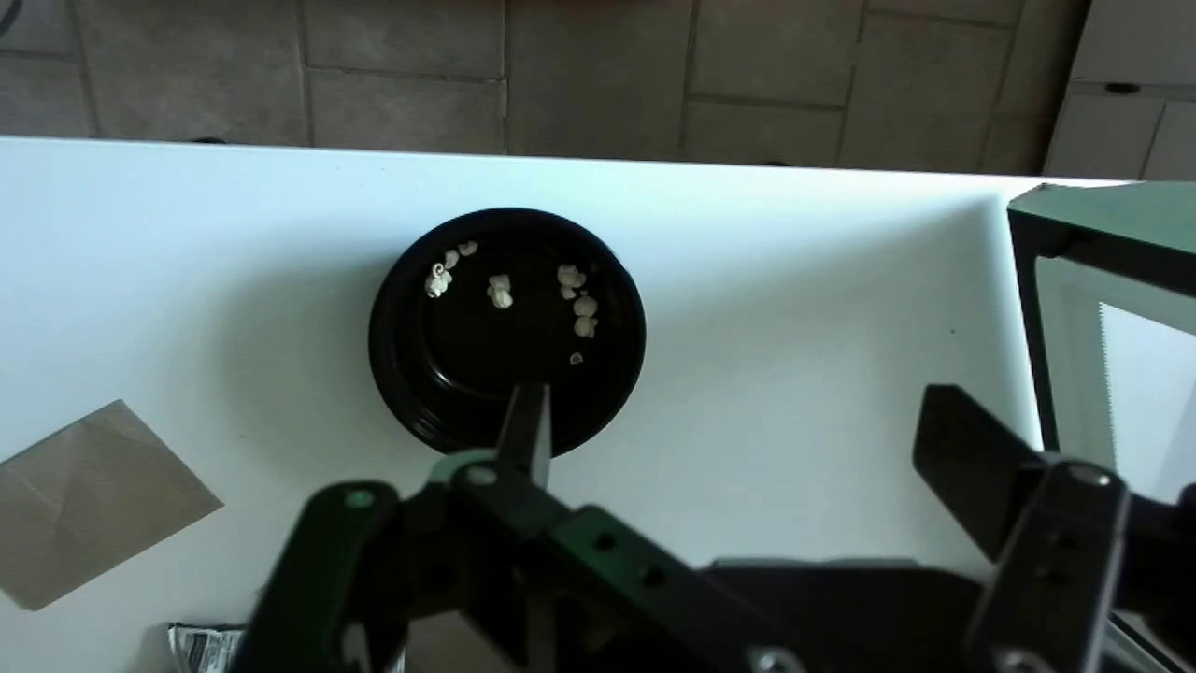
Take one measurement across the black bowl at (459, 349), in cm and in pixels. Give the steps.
True size ~ 17.6 cm
Edges: (369, 327), (645, 334)
Size in pixels = sqrt((645 - 369)**2 + (334 - 327)**2) = 276 px
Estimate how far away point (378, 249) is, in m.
0.46
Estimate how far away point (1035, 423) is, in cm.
62.4
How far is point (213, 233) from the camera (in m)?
0.44
